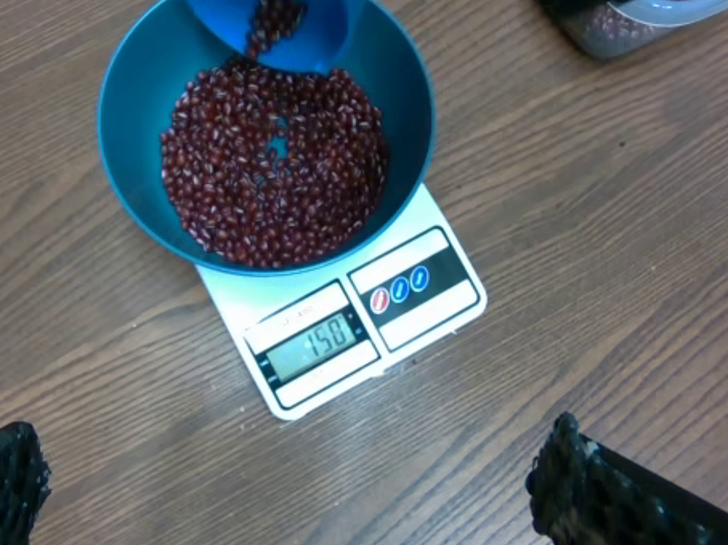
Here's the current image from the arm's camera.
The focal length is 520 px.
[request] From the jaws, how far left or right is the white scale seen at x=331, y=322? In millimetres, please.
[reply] right: 20
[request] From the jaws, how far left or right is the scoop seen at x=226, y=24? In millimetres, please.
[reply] left: 36
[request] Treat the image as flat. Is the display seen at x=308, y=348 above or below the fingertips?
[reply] above
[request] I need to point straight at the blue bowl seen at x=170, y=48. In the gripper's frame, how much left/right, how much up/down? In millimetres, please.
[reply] left: 72, up: 55
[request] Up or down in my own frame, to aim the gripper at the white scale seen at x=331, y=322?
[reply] down
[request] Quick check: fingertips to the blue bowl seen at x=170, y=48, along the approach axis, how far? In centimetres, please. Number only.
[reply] 24.7
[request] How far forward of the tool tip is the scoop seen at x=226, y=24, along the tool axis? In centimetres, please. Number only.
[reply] 22.1
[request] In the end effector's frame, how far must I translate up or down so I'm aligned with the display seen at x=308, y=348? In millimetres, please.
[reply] down: 111
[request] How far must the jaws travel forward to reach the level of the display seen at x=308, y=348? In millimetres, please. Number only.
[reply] 194
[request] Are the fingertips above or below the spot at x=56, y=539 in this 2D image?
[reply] above
